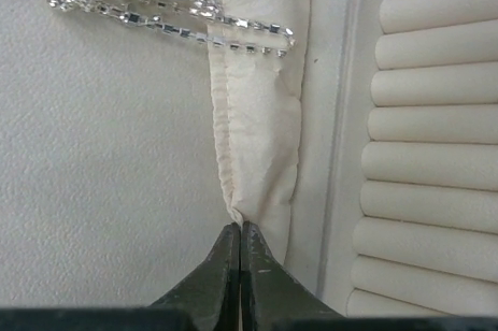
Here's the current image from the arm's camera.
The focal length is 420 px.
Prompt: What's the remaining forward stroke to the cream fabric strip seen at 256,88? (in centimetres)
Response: 3.1

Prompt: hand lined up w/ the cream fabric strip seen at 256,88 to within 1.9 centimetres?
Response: No

